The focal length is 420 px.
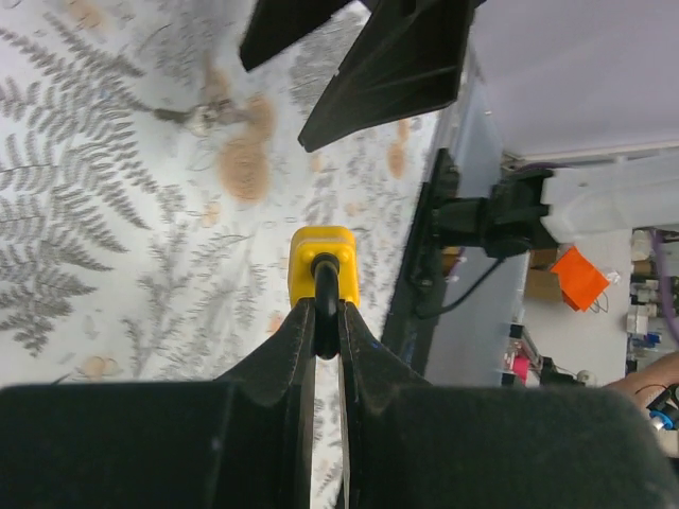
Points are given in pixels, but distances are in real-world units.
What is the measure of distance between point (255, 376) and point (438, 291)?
50.5cm

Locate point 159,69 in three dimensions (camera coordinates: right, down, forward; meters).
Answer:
(-0.098, -0.108, 0.236)

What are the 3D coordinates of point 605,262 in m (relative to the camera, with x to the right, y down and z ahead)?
(1.496, 0.022, 2.247)

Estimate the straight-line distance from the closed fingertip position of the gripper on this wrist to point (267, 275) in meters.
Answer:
0.17

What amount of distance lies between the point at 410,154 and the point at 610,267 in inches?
89.17

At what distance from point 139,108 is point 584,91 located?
0.66 meters

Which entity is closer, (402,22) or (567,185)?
(402,22)

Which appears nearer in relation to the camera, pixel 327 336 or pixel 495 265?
pixel 327 336

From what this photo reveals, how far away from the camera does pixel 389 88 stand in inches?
7.74

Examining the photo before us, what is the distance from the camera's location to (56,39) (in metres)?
0.19

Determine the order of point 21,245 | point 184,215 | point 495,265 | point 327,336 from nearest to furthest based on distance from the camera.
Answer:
point 327,336, point 21,245, point 184,215, point 495,265

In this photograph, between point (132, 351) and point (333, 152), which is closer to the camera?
point (132, 351)

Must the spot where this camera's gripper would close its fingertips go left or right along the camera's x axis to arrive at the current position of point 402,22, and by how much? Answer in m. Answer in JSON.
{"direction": "right", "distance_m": 0.029}

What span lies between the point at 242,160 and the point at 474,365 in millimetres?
573

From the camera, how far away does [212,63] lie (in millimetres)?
264

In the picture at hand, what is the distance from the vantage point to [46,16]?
0.625 ft

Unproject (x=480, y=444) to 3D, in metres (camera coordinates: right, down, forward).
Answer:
(0.011, 0.014, 0.031)

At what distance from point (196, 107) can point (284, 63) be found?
3.71 inches

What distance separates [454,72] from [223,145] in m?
0.15

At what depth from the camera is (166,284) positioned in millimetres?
244

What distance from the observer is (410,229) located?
48.9 centimetres

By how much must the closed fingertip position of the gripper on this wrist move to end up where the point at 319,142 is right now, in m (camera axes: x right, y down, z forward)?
(-0.004, -0.074, 0.053)

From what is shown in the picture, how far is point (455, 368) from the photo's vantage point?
63.2cm

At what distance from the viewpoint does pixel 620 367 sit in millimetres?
2041

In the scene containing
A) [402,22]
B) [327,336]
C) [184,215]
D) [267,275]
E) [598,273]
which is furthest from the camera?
[598,273]

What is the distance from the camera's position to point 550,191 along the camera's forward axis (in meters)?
0.43

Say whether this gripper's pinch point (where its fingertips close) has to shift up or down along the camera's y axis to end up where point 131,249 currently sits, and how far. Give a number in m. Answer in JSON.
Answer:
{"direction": "up", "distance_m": 0.023}
